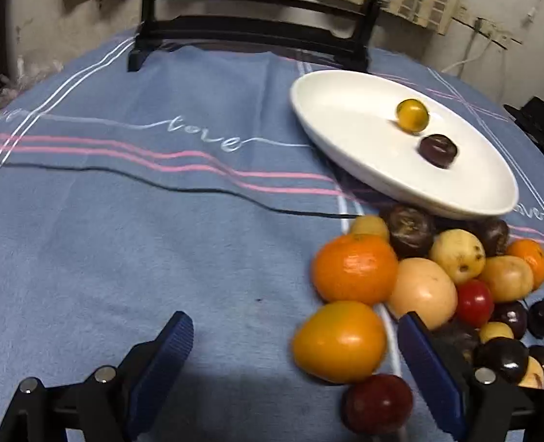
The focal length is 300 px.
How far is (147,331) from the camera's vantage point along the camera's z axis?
12.8cm

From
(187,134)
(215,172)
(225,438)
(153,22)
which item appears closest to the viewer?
(225,438)

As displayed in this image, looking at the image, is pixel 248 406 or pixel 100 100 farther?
pixel 100 100

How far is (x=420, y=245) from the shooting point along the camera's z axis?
0.177 meters

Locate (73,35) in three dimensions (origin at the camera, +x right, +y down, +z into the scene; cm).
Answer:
(-82.5, -75.9, 84.1)

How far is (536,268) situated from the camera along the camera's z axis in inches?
6.20

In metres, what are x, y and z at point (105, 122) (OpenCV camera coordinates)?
(-0.153, -0.090, 0.233)

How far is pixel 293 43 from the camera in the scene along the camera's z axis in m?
0.410

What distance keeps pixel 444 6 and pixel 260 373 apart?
1161 millimetres

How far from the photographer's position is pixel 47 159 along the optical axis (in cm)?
18.9

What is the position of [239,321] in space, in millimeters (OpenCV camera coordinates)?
(-17, 49, 142)

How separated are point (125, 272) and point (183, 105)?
190mm

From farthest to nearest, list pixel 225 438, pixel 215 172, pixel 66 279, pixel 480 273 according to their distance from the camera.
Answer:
pixel 215 172 → pixel 480 273 → pixel 66 279 → pixel 225 438

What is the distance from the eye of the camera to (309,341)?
0.116m

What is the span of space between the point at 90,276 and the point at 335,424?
0.476 ft

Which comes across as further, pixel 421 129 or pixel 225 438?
pixel 421 129

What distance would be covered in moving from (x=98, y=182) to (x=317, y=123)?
0.652 feet

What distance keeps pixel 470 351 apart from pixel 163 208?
0.197 metres

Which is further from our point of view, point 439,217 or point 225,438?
point 439,217

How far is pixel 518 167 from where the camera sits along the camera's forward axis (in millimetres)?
326

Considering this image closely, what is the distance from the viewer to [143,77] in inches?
12.44

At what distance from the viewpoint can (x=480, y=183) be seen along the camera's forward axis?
0.265 meters

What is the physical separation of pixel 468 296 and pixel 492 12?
4.456 ft
